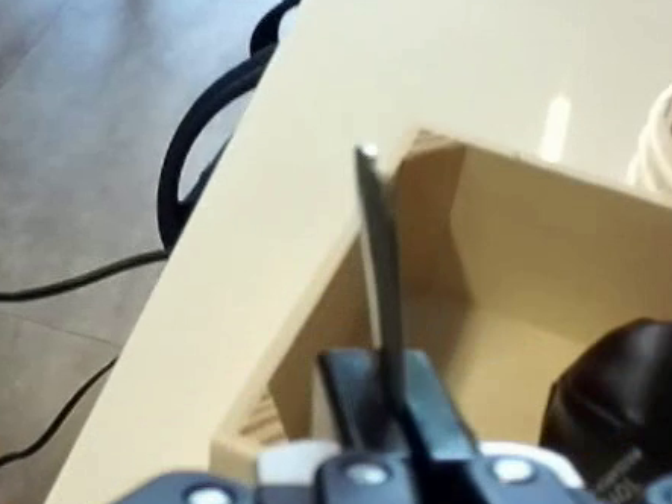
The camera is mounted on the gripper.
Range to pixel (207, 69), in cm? 185.2 cm
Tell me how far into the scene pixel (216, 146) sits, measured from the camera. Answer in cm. 160.5 cm
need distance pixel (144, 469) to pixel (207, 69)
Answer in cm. 160.6 cm
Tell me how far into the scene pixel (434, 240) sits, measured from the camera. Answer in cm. 33.7 cm
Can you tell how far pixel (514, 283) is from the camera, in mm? 338 mm
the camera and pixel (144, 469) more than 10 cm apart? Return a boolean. true
